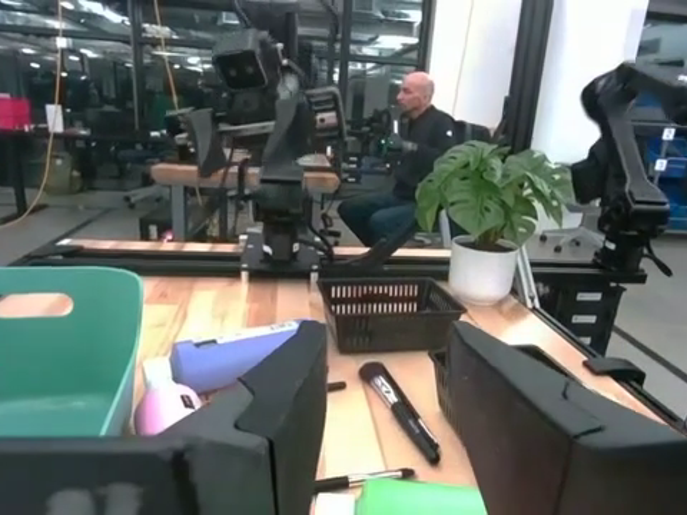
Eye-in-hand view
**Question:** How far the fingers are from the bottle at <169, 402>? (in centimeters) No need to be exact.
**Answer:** 27 cm

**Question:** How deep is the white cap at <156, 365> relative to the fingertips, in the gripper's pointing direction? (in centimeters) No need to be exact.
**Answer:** 25 cm

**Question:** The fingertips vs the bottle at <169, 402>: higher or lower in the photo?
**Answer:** higher

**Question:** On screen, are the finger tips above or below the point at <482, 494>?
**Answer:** above

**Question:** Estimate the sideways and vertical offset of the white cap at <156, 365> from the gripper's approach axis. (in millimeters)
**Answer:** 182 mm to the left, 167 mm down

